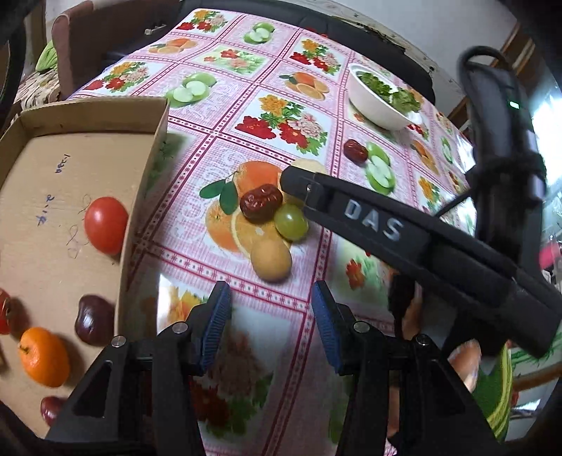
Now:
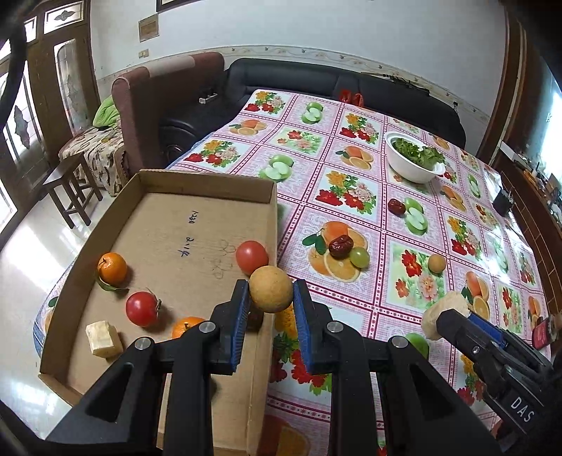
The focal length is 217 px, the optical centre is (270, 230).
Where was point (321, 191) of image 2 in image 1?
[247, 118]
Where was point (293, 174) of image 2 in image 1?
[211, 96]
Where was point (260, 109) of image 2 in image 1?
[195, 27]
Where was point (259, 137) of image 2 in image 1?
[181, 55]
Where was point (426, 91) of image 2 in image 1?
[402, 49]
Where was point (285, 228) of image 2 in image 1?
[177, 170]
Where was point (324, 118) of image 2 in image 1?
[273, 40]
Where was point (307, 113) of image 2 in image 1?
[252, 32]
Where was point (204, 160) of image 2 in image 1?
[104, 85]
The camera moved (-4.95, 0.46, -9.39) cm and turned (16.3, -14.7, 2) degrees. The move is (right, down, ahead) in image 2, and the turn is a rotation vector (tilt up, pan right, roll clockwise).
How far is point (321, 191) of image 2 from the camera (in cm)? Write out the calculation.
Same point in image 1: (247, 118)
Lens distortion: too large to triangulate
Depth by eye ≈ 32.6 cm
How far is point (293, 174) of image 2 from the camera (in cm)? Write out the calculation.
Same point in image 1: (211, 96)
Lens distortion: too large to triangulate
Depth by eye ≈ 34.6 cm
